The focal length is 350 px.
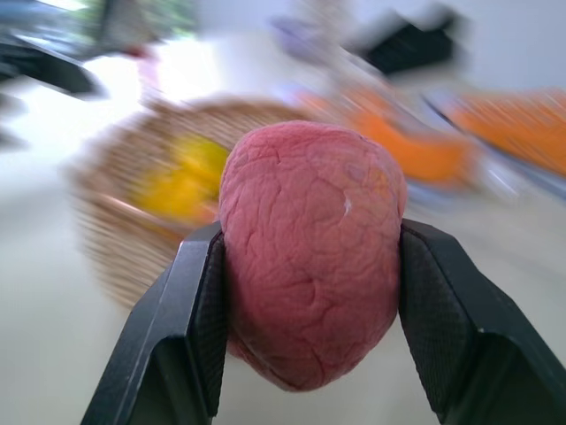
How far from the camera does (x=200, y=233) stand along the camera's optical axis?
8.4cm

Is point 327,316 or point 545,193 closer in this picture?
point 327,316

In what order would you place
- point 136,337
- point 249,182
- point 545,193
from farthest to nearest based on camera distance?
point 545,193 → point 249,182 → point 136,337

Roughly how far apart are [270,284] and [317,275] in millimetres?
10

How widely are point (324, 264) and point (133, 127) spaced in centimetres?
24.7

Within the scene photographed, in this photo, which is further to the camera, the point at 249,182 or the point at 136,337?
the point at 249,182

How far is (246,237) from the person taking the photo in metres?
0.078

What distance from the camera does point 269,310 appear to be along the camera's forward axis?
0.238ft

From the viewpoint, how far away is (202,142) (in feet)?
1.004

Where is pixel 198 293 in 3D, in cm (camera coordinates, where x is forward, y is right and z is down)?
(6.4, -1.5, 1.5)

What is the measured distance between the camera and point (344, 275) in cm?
7.3

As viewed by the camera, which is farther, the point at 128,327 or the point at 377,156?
the point at 377,156

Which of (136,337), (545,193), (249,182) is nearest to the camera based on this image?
(136,337)

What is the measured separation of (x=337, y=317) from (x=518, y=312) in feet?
0.106

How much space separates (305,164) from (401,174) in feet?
0.098

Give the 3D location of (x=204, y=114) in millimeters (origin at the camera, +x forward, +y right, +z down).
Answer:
(298, -63, -83)

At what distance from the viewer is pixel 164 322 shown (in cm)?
6.0

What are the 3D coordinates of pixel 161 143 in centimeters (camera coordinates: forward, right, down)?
(29.6, -9.9, -5.8)

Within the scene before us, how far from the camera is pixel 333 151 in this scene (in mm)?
83

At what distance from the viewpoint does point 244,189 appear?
3.23 inches

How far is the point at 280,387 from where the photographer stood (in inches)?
3.21

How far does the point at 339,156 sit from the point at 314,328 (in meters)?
0.039
